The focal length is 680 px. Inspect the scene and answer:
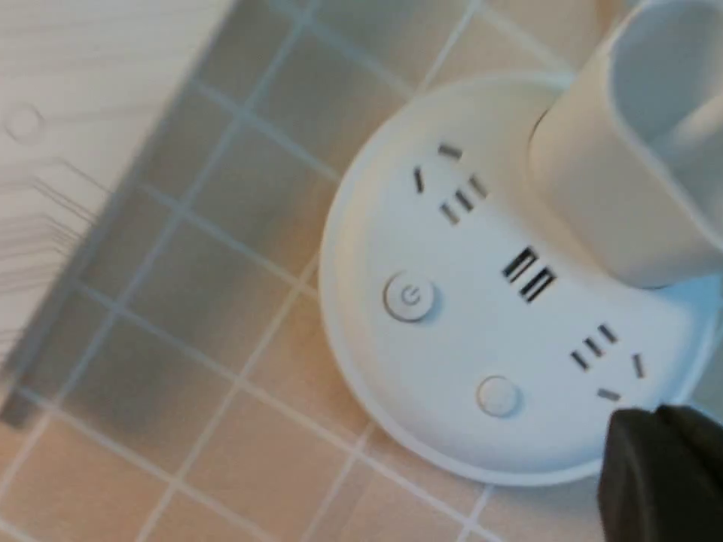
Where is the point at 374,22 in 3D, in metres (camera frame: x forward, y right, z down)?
(0.246, 0.005, -0.089)

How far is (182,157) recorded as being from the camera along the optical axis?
0.240 meters

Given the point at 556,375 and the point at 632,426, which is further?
the point at 556,375

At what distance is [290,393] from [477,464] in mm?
69

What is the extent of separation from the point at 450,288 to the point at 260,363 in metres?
0.073

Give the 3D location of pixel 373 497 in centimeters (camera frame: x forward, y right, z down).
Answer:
(24.0, 0.4, 8.0)

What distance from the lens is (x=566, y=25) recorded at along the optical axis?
0.252 m

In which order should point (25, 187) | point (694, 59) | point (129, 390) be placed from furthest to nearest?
point (129, 390), point (25, 187), point (694, 59)

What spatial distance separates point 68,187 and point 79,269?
0.044m

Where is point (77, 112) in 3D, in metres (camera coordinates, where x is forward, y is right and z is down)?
(0.200, -0.081, -0.045)

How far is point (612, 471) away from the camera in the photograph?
11.2 cm

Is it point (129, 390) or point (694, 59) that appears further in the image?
point (129, 390)

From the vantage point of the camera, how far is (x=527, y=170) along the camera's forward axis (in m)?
0.216

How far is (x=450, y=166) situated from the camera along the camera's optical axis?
0.704 feet

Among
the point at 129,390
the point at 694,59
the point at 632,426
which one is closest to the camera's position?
the point at 632,426

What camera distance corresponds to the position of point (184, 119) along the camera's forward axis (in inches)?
9.44

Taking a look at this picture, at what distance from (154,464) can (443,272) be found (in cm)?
11.8

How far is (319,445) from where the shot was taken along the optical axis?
0.239 m

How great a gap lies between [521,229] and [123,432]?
5.87 inches

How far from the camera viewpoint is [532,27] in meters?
0.251

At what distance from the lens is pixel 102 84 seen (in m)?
0.200

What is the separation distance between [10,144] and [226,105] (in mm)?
71
